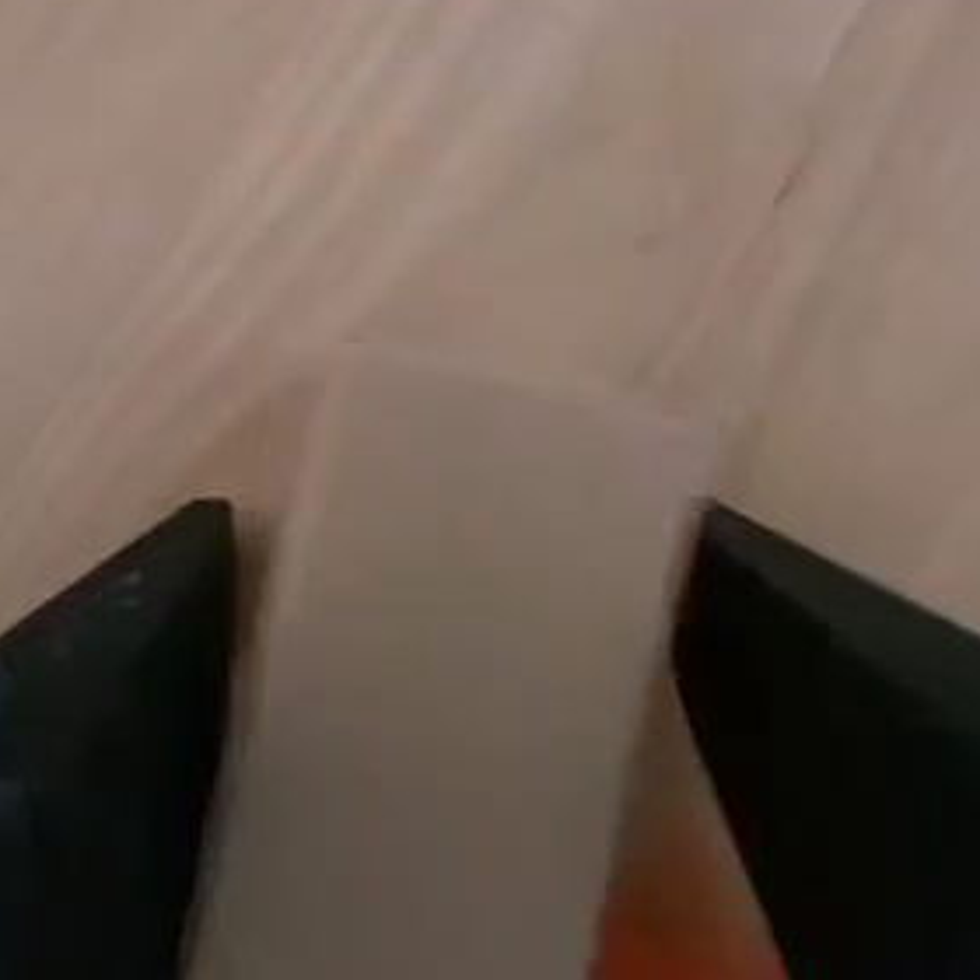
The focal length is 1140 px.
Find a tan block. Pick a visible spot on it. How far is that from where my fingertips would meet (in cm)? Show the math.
Where the fingertips would meet: at (440, 568), depth ≈ 11.0 cm
Tan block: at (453, 642), depth ≈ 9.3 cm
Forward = object depth - fingertip depth = 9.3 - 11.0 = -1.7 cm
Right of the fingertips ≈ 0.0 cm
Down from the fingertips ≈ 0.3 cm
Distance = √(forward² + right² + down²) = √((-1.7)² + 0.0² + 0.3²) = 1.7 cm
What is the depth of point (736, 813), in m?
0.089
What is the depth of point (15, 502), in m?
0.108
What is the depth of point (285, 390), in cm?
10.9
